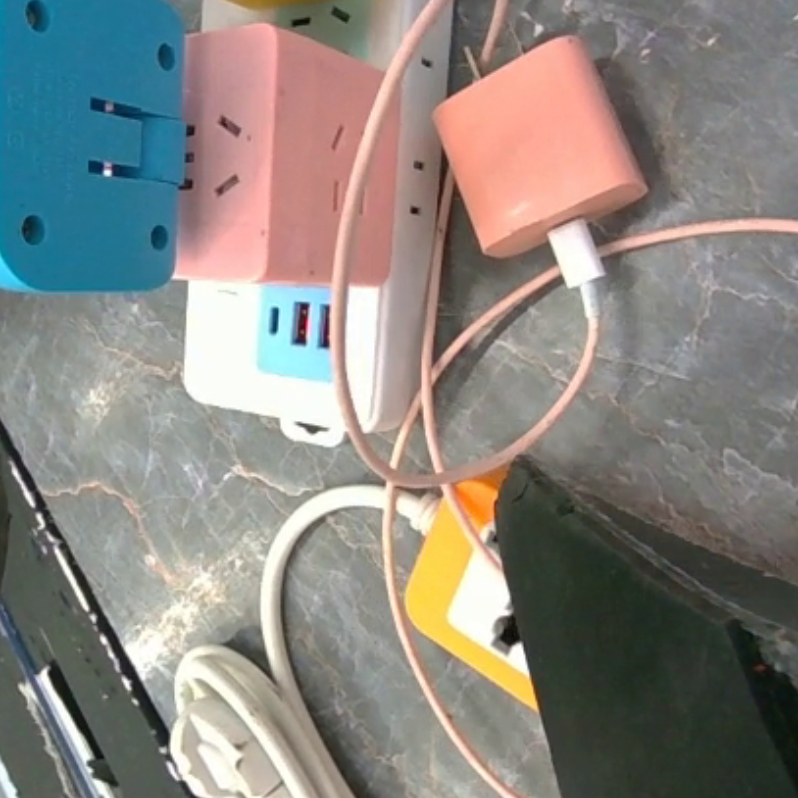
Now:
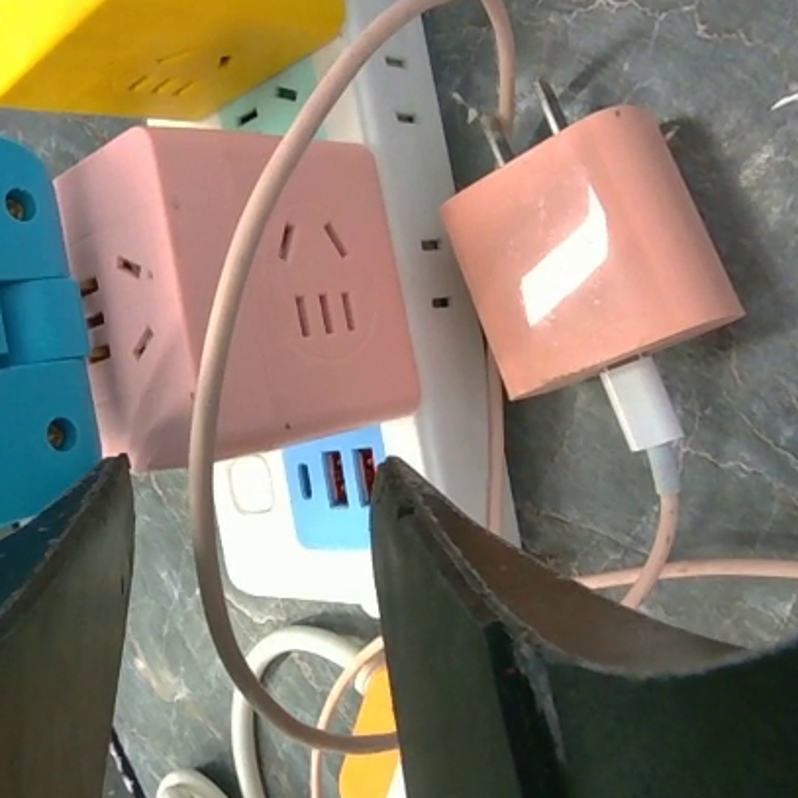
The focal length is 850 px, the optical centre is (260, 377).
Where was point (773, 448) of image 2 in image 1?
[786, 278]
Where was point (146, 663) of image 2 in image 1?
[158, 558]
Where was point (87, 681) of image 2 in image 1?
on the gripper
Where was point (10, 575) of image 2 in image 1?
on the gripper
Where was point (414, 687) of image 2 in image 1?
on the gripper
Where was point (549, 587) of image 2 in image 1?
on the gripper
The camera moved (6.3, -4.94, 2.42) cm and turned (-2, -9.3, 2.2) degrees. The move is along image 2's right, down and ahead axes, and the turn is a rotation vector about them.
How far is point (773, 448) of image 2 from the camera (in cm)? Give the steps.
Match in image 1: (786, 278)
Lens distortion: small
Corrected for the turn = (786, 278) rotated by (2, 9.3, -2.2) degrees = (998, 207)
Shift in y = 207 - 448 = -241 px
Pixels from centre = 207 - 377 = -170 px
Depth = (focal length * move down - pixels from centre * move ahead) / shift = (850 * (-4.94) - (-170) * 2.42) / (-241) = (-4199 - (-411.4)) / (-241) = -3787.6 / (-241) = 15.7 cm
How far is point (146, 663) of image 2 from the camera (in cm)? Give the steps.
Match in image 1: (158, 558)
Lens distortion: small
Corrected for the turn = (158, 558) rotated by (2, 9.3, -2.2) degrees = (303, 527)
Shift in x = 303 - 146 = 157 px
Pixels from centre = 303 - 260 = 43 px
Depth = (focal length * move right - pixels from centre * move ahead) / shift = (850 * 6.3 - 43 * 2.42) / 157 = (5355 - 104.06) / 157 = 5250.94 / 157 = 33.4 cm
